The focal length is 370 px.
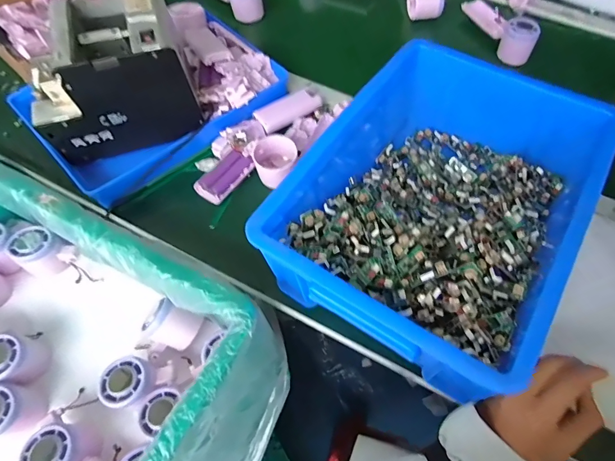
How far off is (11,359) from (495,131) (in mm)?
656

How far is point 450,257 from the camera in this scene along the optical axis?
36.6cm

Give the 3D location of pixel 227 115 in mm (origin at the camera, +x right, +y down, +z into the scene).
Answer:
(-107, -160, 541)

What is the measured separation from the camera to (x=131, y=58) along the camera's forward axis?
43.5 cm

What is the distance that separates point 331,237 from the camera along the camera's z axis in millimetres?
374

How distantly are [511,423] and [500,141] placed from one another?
344mm

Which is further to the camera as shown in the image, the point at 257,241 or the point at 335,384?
the point at 335,384

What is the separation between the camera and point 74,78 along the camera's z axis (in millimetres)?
435

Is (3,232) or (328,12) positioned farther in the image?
(328,12)

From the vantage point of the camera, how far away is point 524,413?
0.954 ft

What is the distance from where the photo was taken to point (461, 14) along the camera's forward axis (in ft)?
2.198

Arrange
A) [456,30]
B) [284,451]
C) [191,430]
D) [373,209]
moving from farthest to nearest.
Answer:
1. [284,451]
2. [456,30]
3. [373,209]
4. [191,430]

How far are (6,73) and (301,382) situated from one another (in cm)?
89.4

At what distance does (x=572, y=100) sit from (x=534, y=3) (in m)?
0.445

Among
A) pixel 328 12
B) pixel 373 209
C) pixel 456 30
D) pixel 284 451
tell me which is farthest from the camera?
pixel 284 451

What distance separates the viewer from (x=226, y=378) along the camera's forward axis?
1.139 ft

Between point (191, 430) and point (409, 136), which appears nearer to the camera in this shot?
point (191, 430)

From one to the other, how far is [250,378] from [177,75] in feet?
1.183

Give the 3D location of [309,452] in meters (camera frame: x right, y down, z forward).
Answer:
(0.011, 0.579, 0.977)

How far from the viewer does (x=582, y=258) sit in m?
0.424

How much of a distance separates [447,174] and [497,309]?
0.212 meters

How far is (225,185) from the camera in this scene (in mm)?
506

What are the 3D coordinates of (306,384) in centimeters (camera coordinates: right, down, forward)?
(0.3, 42.8, 104.2)
